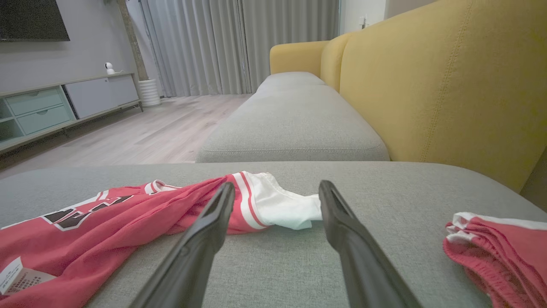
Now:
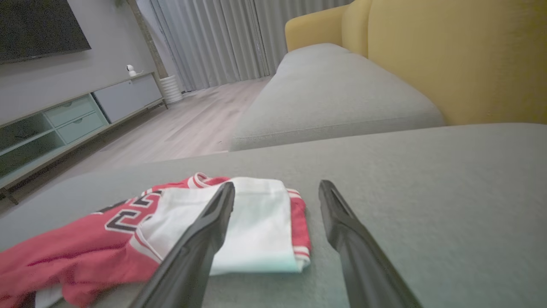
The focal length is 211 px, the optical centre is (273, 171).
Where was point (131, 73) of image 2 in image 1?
[109, 71]
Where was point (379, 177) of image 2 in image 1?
hidden
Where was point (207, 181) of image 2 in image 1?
[164, 188]
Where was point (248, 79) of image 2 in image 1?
[230, 94]
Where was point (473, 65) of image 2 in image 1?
[413, 112]
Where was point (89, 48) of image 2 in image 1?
[67, 39]
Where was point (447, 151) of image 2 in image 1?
[374, 182]
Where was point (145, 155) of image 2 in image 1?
[111, 156]
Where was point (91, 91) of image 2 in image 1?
[62, 84]
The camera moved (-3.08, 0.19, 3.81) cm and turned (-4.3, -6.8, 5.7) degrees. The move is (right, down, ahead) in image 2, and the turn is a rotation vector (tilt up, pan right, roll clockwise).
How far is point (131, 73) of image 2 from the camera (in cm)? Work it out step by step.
In image 1: (109, 71)
Lens distortion: small
Corrected for the turn = (109, 71) rotated by (4.3, 6.8, -5.7) degrees = (132, 75)
Shift in y = 75 - 73 = 2 px, too small to triangulate
Depth by eye ~ 250.7 cm
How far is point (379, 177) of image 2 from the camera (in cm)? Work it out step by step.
In image 1: hidden, so can't triangulate
Depth by eye ~ 23.9 cm
